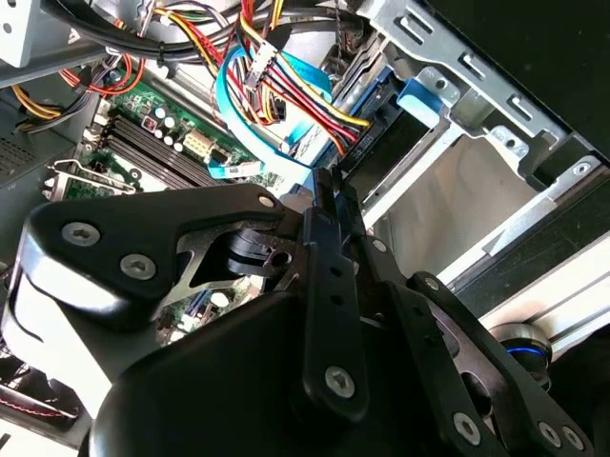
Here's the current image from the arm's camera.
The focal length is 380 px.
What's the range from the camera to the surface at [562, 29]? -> about 4.2 inches
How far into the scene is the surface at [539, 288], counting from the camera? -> about 14.7 inches
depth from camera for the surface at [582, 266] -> about 13.8 inches
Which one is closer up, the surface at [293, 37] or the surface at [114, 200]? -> the surface at [114, 200]
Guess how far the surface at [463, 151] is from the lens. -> about 10.3 inches
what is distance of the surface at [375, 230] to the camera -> about 12.3 inches
